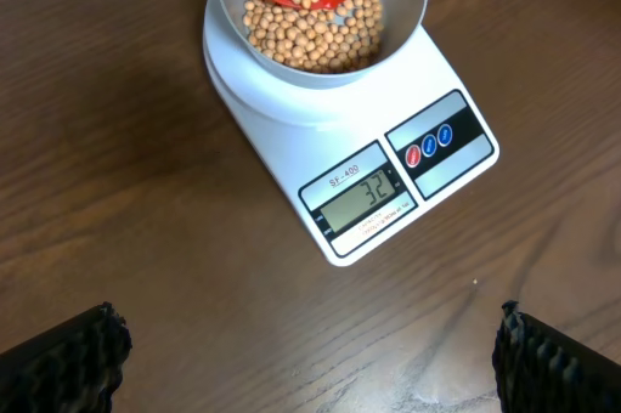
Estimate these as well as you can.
Is the gripper lined up with the scale at [288, 135] to within 4 centimetres?
A. No
B. Yes
B
The scale at [288, 135] — depth?
A. 15.4 centimetres
B. 26.6 centimetres
C. 8.9 centimetres
D. 46.1 centimetres
B
